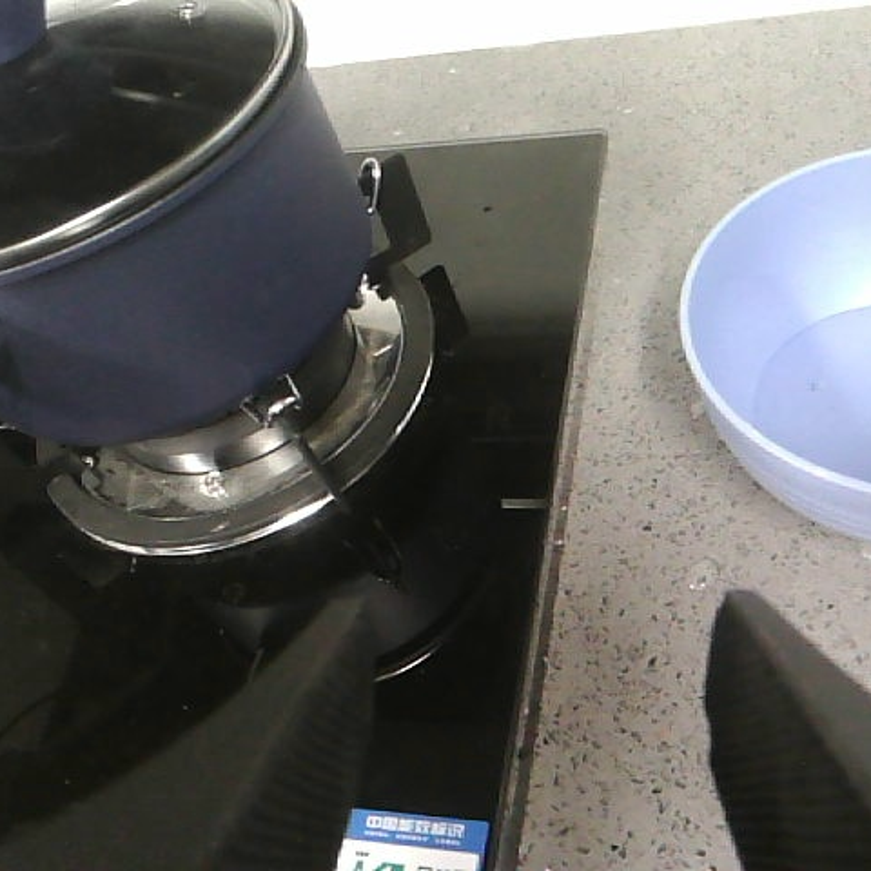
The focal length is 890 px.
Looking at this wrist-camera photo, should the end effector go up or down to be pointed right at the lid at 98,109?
up
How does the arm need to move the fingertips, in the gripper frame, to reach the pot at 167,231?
left 10.6 cm / up 3.1 cm / forward 15.6 cm
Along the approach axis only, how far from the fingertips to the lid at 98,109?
17.8 cm
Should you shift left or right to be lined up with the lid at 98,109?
left
